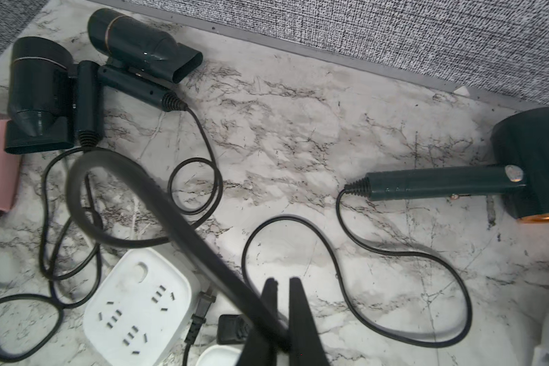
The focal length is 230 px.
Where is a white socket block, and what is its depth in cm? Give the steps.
Position in the image: (140, 308)
Edge pixels: (106, 278), (180, 335)
Apparent size = sqrt((180 - 106)^2 + (335 - 278)^2) = 93 px
True size: about 10.2 cm
Depth = focal length * true size / apparent size = 230 * 10.2 / 93 = 25.2 cm
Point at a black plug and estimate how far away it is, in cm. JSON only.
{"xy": [233, 328], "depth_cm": 24.8}
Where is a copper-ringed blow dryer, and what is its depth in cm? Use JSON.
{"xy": [547, 178], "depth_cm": 24.9}
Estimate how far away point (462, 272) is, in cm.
26.9
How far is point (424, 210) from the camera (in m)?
0.296
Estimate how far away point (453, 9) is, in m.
0.266
